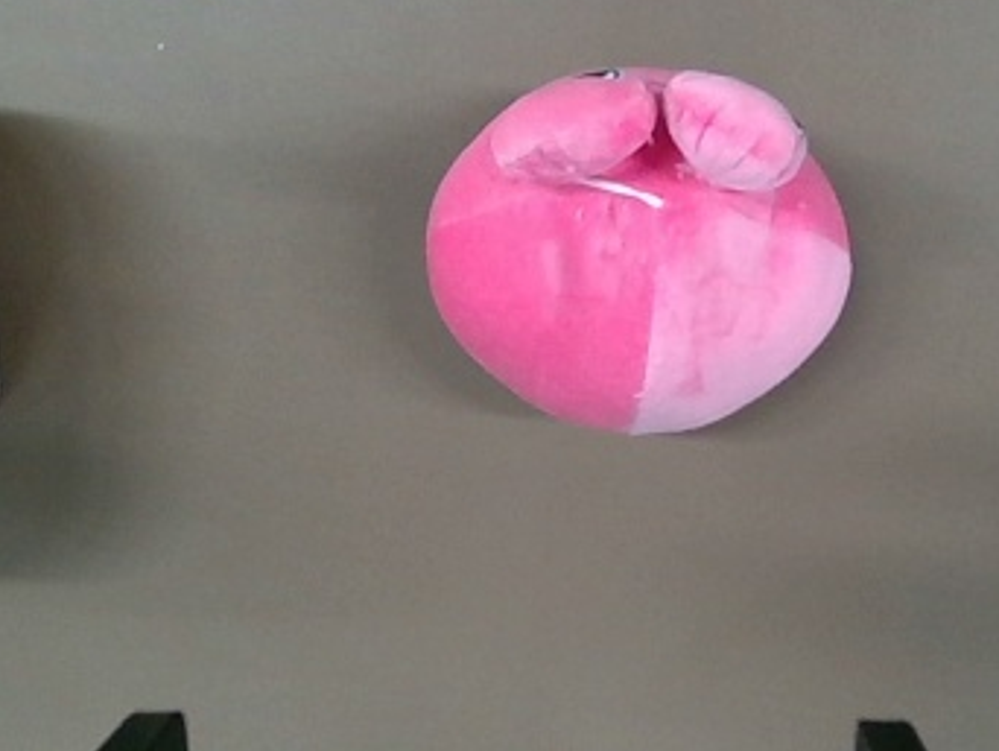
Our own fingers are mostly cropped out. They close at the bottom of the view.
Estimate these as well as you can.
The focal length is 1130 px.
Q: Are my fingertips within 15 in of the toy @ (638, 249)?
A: yes
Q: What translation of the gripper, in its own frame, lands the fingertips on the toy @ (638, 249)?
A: 1.0 in right / 2.4 in up / 11.3 in forward
